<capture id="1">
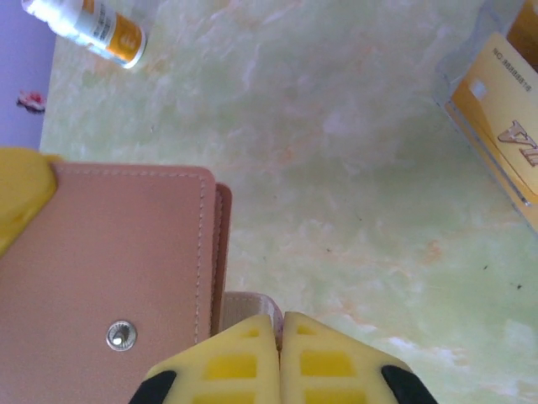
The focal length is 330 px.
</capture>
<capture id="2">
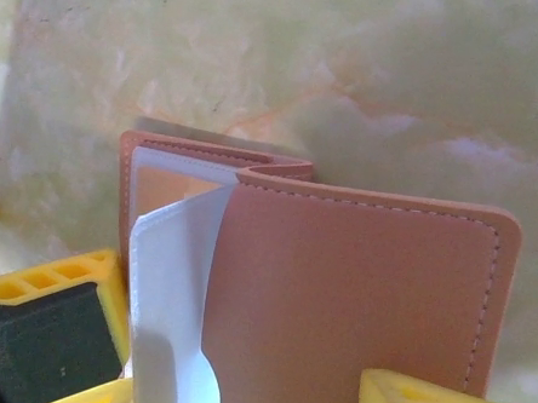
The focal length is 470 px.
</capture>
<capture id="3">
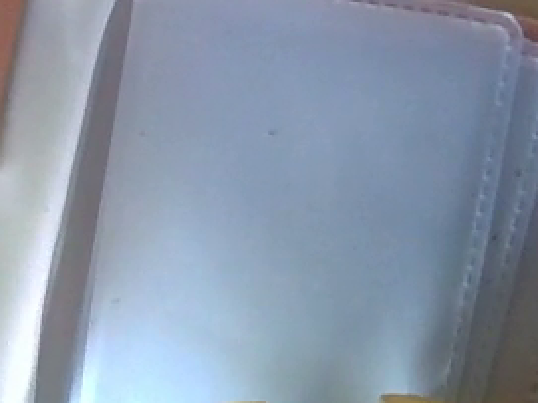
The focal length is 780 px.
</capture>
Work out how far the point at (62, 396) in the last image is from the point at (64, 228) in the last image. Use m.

0.025m

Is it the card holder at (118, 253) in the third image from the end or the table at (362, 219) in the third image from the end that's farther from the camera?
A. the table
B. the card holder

A

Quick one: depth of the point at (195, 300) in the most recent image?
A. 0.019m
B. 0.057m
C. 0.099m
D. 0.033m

C

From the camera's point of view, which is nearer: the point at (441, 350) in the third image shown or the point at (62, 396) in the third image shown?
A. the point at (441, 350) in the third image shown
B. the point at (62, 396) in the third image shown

A

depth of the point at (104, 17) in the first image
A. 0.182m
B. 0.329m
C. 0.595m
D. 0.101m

B

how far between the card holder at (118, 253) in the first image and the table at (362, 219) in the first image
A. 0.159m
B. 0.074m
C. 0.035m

A

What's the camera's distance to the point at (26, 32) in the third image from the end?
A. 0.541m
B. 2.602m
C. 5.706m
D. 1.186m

A

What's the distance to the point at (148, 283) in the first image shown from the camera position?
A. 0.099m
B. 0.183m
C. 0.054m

A

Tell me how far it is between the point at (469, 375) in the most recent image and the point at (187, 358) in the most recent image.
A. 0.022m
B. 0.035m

B

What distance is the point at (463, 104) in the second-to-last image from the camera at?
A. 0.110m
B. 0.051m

A

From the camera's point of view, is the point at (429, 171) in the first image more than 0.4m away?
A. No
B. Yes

A

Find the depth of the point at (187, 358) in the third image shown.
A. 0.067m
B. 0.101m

B

